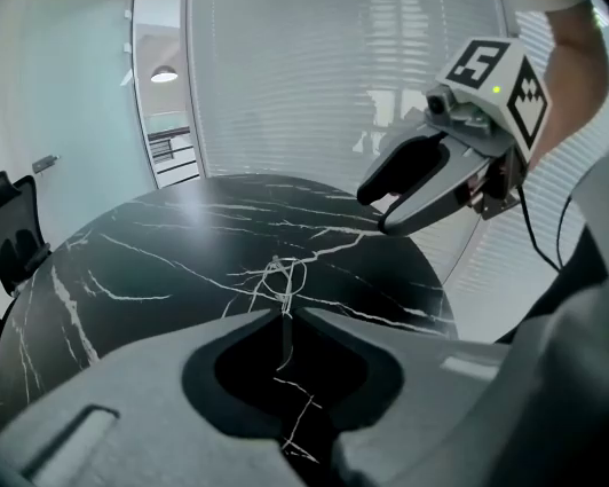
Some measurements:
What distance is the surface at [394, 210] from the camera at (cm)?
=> Approx. 12.9 centimeters
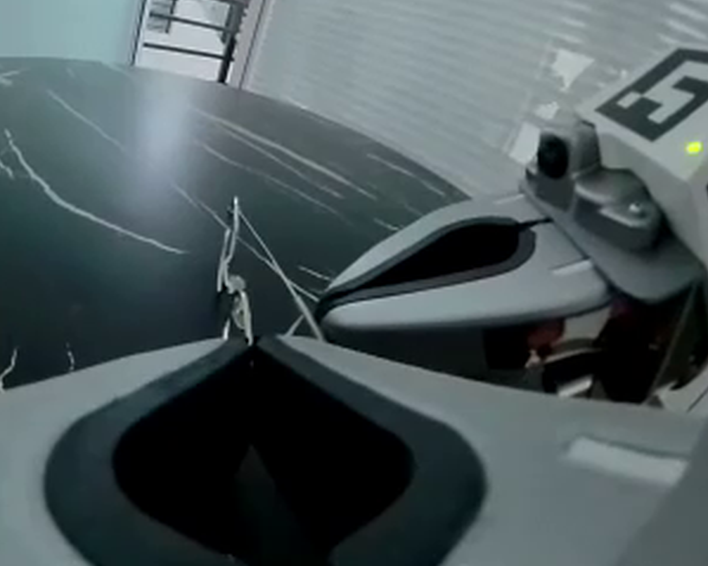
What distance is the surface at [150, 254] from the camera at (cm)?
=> Approx. 18.0 centimeters
